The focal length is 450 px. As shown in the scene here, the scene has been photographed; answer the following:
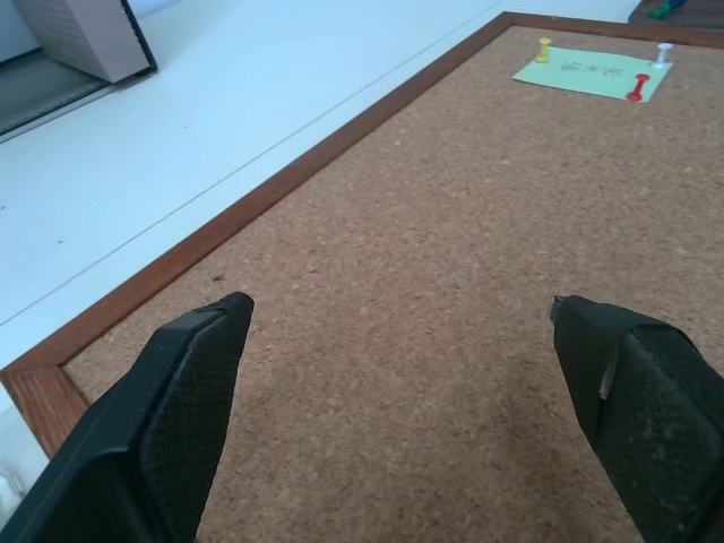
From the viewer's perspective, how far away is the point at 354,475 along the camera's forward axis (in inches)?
4.94

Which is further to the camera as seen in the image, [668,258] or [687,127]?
[687,127]

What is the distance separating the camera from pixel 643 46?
27.5cm

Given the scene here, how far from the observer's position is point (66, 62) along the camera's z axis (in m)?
0.423

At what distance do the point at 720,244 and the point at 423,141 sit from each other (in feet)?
0.455

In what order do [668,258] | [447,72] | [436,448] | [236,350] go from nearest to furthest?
[236,350], [436,448], [668,258], [447,72]

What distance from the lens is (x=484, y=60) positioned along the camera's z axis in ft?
0.966

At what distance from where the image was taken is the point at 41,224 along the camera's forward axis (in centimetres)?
26.4

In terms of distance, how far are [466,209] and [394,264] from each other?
4.4 cm

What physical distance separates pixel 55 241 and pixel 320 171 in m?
0.157

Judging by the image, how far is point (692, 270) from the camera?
0.155 m

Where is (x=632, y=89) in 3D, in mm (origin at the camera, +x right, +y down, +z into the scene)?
(148, -104, 241)

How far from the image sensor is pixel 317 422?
138 millimetres

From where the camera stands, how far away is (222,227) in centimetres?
21.2

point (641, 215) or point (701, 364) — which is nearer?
point (701, 364)

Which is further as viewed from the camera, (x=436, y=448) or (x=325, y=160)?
(x=325, y=160)

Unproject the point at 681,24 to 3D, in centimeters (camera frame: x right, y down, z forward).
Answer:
(21.2, -16.9, 29.2)

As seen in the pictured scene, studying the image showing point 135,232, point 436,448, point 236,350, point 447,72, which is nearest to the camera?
point 236,350

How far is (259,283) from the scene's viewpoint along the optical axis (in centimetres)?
18.4

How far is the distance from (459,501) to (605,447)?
0.051 m

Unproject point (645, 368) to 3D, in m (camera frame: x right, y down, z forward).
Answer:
(0.043, 0.014, 0.068)

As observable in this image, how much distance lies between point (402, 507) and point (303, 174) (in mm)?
167

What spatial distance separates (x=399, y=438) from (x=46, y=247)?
232mm
